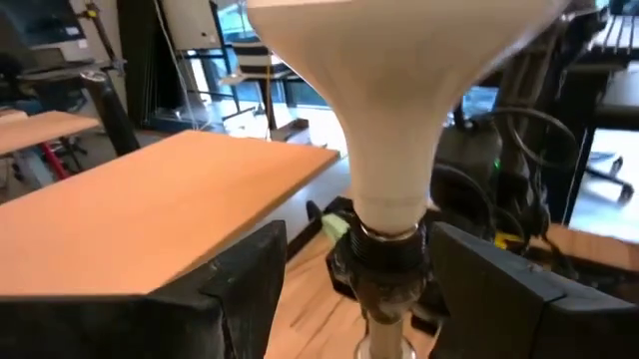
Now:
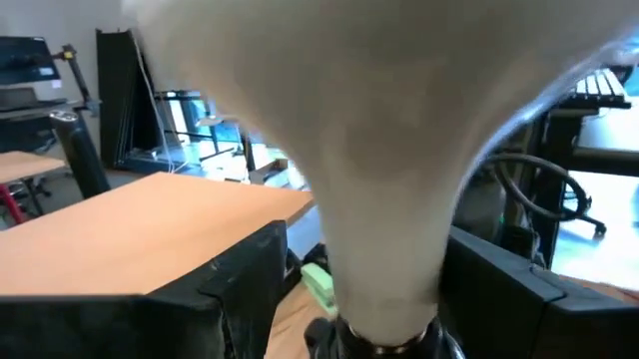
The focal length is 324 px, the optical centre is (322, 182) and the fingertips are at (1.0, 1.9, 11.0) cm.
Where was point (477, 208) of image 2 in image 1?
[473, 156]
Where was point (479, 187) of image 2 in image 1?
[477, 137]
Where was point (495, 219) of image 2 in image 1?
[489, 164]
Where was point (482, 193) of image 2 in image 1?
[480, 143]
